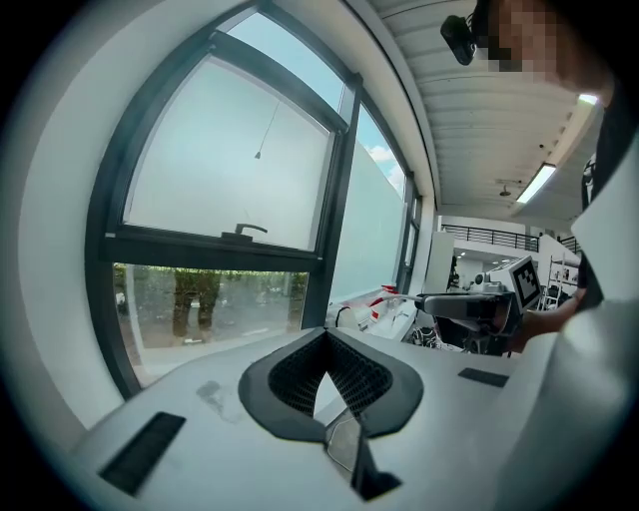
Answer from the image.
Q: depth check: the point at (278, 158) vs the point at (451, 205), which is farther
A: the point at (451, 205)
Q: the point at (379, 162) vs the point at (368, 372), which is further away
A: the point at (379, 162)
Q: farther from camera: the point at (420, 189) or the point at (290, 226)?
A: the point at (420, 189)
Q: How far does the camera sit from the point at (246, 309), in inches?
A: 25.6 inches
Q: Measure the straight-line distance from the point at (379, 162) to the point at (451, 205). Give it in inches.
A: 116.4 inches
